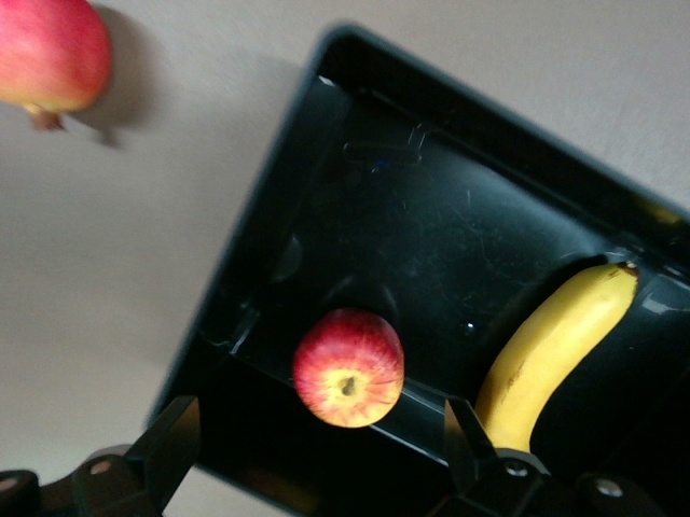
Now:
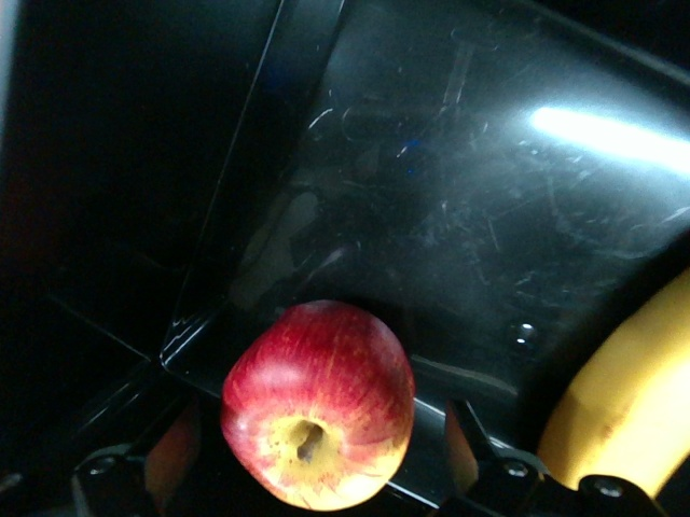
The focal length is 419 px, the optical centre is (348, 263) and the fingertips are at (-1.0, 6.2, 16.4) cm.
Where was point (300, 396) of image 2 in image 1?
[347, 357]
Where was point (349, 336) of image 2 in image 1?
[371, 326]
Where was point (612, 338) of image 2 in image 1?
[517, 331]
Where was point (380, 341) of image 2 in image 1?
[386, 330]
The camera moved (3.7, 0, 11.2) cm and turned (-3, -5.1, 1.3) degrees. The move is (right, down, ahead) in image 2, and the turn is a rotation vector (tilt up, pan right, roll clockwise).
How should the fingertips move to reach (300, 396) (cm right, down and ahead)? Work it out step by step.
In image 1: (347, 357)
Lens distortion: small
Without the rotation = (347, 357) rotated by (3, 5.1, -1.3) degrees = (386, 334)
Shift in x = 386 − 300 = 86 px
Pixels from centre = 386 − 348 = 38 px
Depth = (focal length × move right − pixels from centre × move ahead) / shift = (419 × 3.7 − 38 × 11.2) / 86 = (1550.3 − 425.6) / 86 = 1124.7 / 86 = 13.1 cm
Right of the camera = (x − centre x) × depth / focal length = (300 − 348) × 13.1 / 419 = -1.5 cm
Down from the camera = (y − centre y) × depth / focal length = (396 − 263) × 13.1 / 419 = 4.2 cm
Offset = (right, down, depth) − fingertips = (-1.5, 4.2, 13.1) − (-1.0, 6.2, 16.4) = (-0.5, -2.0, -3.3) cm
Between the fingers? no
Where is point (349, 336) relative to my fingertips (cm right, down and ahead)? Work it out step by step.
In image 1: (371, 326)
Lens distortion: small
Without the rotation = (371, 326) rotated by (3, 5.1, -1.3) degrees = (410, 303)
Shift in x = 410 − 349 = 61 px
Pixels from centre = 410 − 348 = 62 px
Depth = (focal length × move right − pixels from centre × move ahead) / shift = (419 × 3.7 − 62 × 11.2) / 61 = (1550.3 − 694.4) / 61 = 855.9 / 61 = 14.0 cm
Right of the camera = (x − centre x) × depth / focal length = (349 − 348) × 14.0 / 419 = 0.0 cm
Down from the camera = (y − centre y) × depth / focal length = (336 − 263) × 14.0 / 419 = 2.4 cm
Offset = (right, down, depth) − fingertips = (0.0, 2.4, 14.0) − (-1.0, 6.2, 16.4) = (1.0, -3.8, -2.4) cm
Between the fingers? no
